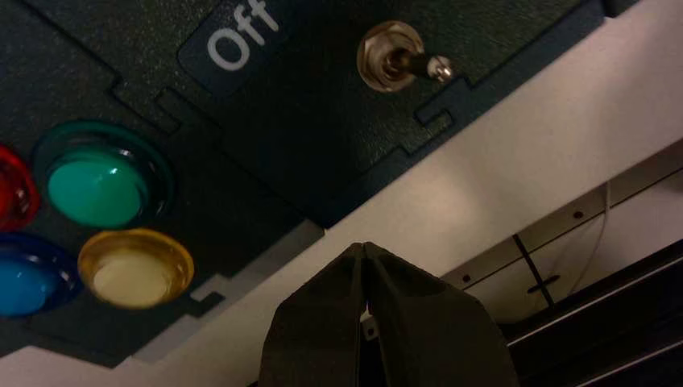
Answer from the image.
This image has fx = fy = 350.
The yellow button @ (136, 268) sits 10 centimeters from the camera.
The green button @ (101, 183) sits 8 centimeters from the camera.
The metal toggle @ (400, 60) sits 8 centimeters from the camera.
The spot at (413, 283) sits 10 centimeters from the camera.
